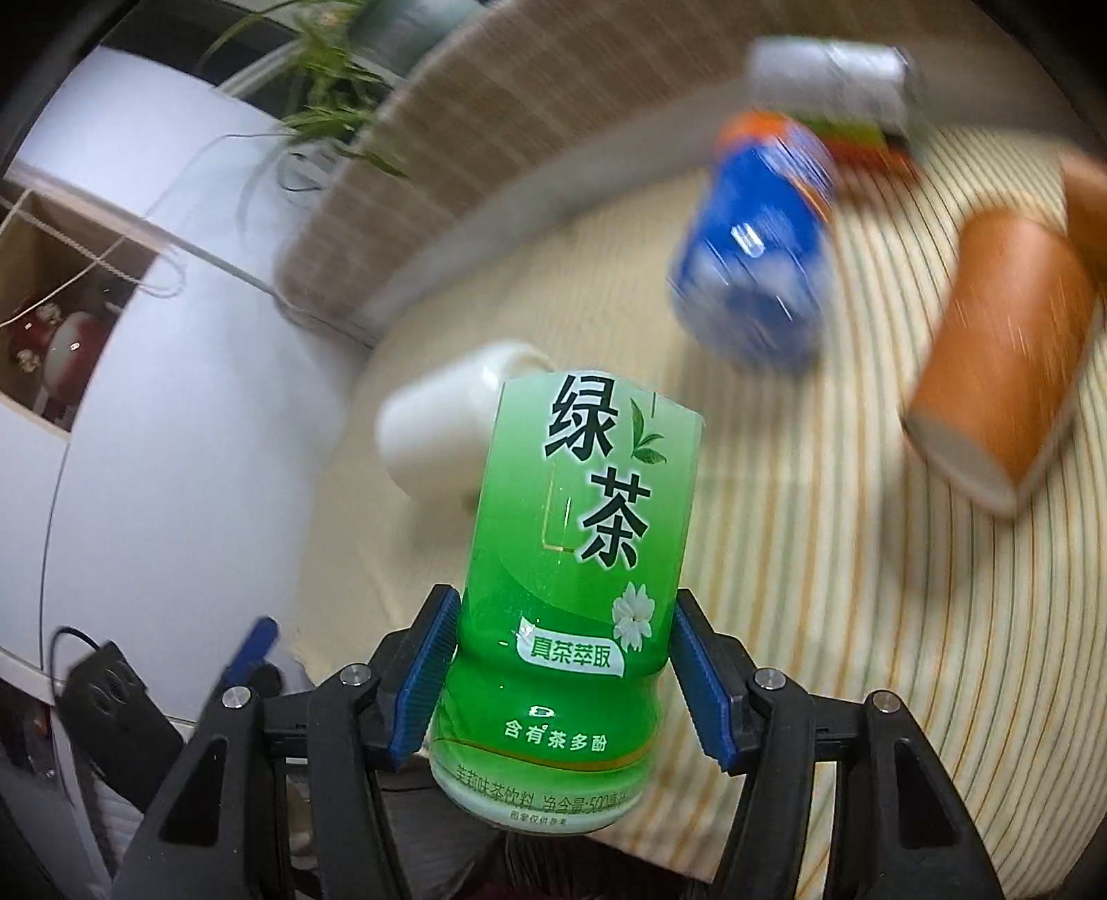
Hey, how wide's the cut bottle at 582,589? -> 49 mm.
Which one is deeper in the image, the blue cut-bottle cup at 758,264 or the cut bottle at 582,589? -> The blue cut-bottle cup.
